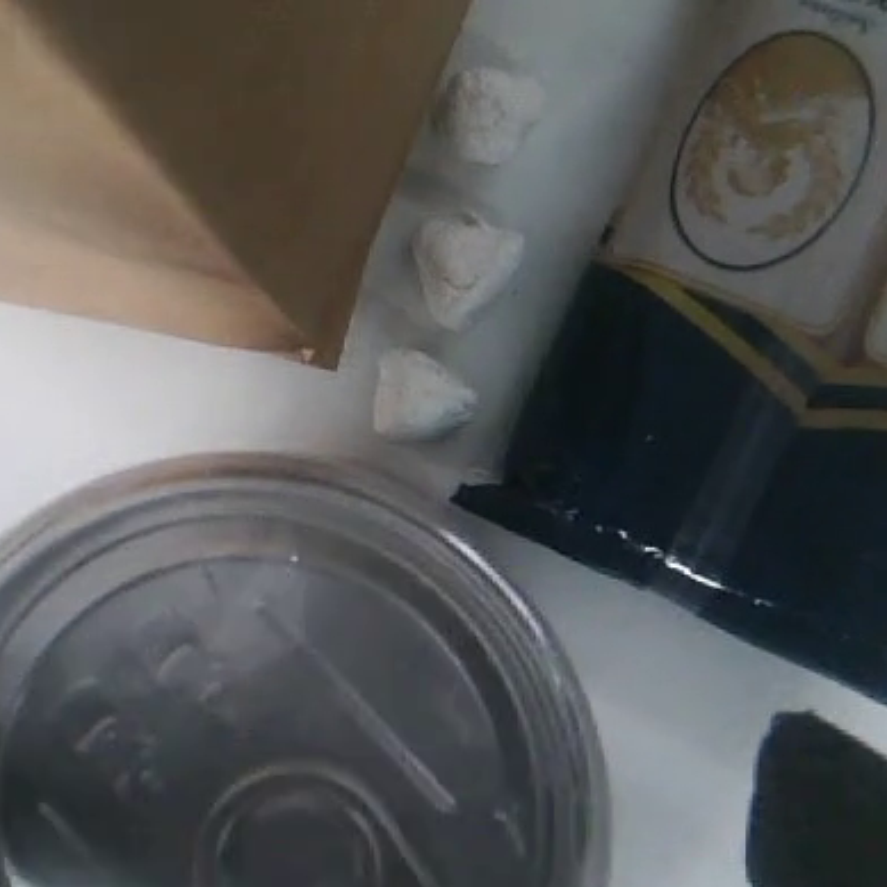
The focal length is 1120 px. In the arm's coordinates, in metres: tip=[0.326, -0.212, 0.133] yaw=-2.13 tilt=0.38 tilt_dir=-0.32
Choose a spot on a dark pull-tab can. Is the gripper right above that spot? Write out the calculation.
Dark pull-tab can: at (238, 799)
Going straight down, the gripper lands at: (321, 795)
Gap right in the picture: about -0.008 m
Gap up in the picture: about 0.000 m
Picture right, in the arm's axes = (cos(yaw), sin(yaw)) = (cos(-2.13), sin(-2.13)) = (-0.531, -0.848)
Picture up, in the arm's axes = (-sin(yaw), cos(yaw)) = (0.848, -0.531)
Move = gap right * picture right + gap up * picture up = -0.008 * (-0.531, -0.848) + 0.000 * (0.848, -0.531) = (0.004, 0.007) m
Goal = tip + move = (0.326, -0.212) + (0.004, 0.007) = (0.330, -0.205) m
Length of the move = sqrt(0.004^2 + 0.007^2) = 0.008 m
Lined up (within 0.02 m)? 0.008 < 0.02, so yes
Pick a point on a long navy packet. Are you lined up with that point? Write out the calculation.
Long navy packet: at (742, 457)
Going straight down, the gripper lands at: (321, 795)
Gap right in the picture: about 0.069 m
Gap up in the picture: about 0.039 m
Picture right, in the arm's axes = (cos(yaw), sin(yaw)) = (cos(-2.13), sin(-2.13)) = (-0.531, -0.848)
Picture up, in the arm's axes = (-sin(yaw), cos(yaw)) = (0.848, -0.531)
Move = gap right * picture right + gap up * picture up = 0.069 * (-0.531, -0.848) + 0.039 * (0.848, -0.531) = (-0.004, -0.079) m
Goal = tip + move = (0.326, -0.212) + (-0.004, -0.079) = (0.322, -0.291) m
Length of the move = sqrt((-0.004)^2 + (-0.079)^2) = 0.079 m
Lined up (within 0.02 m)? 0.079 >= 0.02, so no
